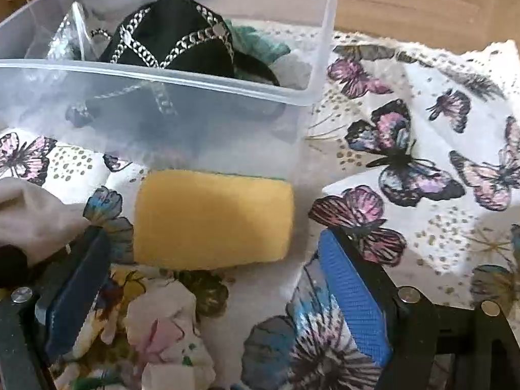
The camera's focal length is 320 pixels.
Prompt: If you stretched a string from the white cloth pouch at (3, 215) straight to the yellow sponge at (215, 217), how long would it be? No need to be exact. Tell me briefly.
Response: They're about 0.09 m apart.

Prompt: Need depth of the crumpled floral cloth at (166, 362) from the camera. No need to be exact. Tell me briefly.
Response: It's about 0.09 m away.

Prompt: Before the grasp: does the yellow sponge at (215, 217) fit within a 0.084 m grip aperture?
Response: yes

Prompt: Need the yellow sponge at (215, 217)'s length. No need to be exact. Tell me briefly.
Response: Roughly 0.06 m at its longest.

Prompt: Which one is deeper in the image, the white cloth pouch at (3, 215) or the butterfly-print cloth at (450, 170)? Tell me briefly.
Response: My answer is the butterfly-print cloth.

